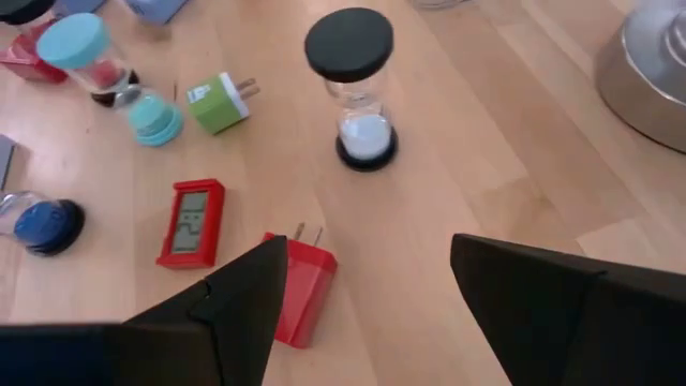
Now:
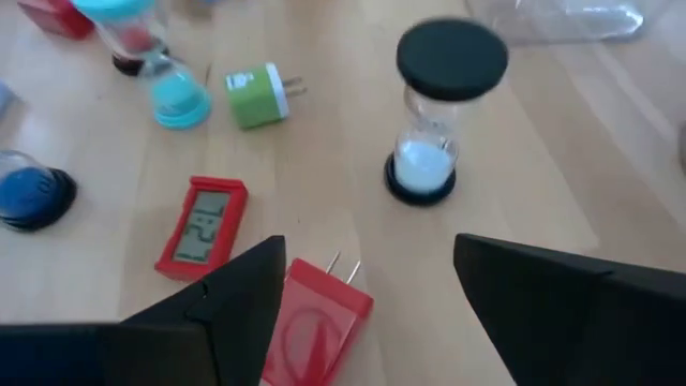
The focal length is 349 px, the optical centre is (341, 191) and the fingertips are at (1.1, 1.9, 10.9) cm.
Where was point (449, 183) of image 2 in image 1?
[393, 145]
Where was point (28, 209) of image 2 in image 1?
[47, 236]
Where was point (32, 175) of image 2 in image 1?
[44, 208]
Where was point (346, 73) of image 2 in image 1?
[295, 65]
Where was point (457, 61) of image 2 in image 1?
[354, 44]
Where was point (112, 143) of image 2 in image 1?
[105, 168]
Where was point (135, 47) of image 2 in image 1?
[105, 83]
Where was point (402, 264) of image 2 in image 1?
[360, 222]
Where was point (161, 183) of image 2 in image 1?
[152, 194]
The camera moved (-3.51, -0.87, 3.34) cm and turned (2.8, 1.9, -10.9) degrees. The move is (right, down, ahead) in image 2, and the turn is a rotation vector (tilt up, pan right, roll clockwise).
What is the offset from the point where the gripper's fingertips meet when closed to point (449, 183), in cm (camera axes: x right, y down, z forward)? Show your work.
In image 1: (393, 145)
Lens distortion: small
Corrected for the turn = (393, 145) rotated by (-2.8, -1.9, 10.9) degrees = (387, 172)
Parallax in x = 387 - 449 = -62 px
Pixels from centre = 387 - 341 = 46 px
Depth = (focal length * move right - pixels from centre * move ahead) / parallax = (349 * (-3.51) - 46 * 3.34) / (-62) = (-1224.99 - 153.64) / (-62) = -1378.63 / (-62) = 22.2 cm
Right of the camera = (x - centre x) * depth / focal length = (449 - 341) * 22.2 / 349 = 6.9 cm
Down from the camera = (y - centre y) * depth / focal length = (183 - 191) * 22.2 / 349 = -0.5 cm
Offset = (right, down, depth) - fingertips = (6.9, -0.5, 22.2) - (1.1, 1.9, 10.9) = (5.8, -2.4, 11.3) cm
Between the fingers? no
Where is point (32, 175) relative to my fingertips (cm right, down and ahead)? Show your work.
In image 1: (44, 208)
Lens distortion: small
Corrected for the turn = (44, 208) rotated by (-2.8, -1.9, 10.9) degrees = (24, 166)
Parallax in y = 166 - 175 = -9 px, too small to triangulate
Depth by eye ~ 21.7 cm
Right of the camera ~ -19.4 cm
Down from the camera ~ -1.0 cm
Offset = (right, down, depth) - fingertips = (-19.4, -1.0, 21.7) - (1.1, 1.9, 10.9) = (-20.5, -2.9, 10.8) cm
Between the fingers? no
